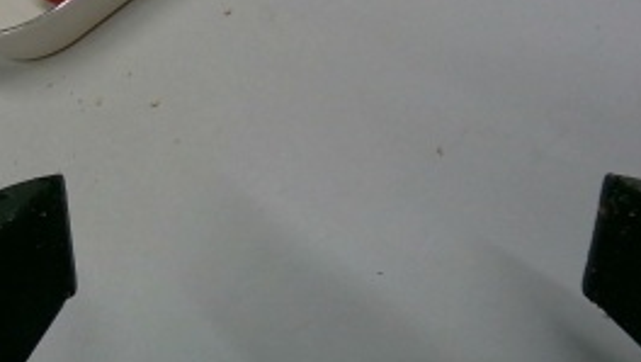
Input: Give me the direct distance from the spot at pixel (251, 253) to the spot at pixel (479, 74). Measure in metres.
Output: 0.081 metres.
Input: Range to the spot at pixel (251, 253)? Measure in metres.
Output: 0.129 metres.
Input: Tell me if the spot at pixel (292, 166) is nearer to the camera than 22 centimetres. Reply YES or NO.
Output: YES.
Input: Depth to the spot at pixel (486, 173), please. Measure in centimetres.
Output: 13.3 centimetres.
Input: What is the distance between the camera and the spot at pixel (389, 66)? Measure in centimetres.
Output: 15.7 centimetres.
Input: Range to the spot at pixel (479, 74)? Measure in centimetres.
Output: 15.1 centimetres.
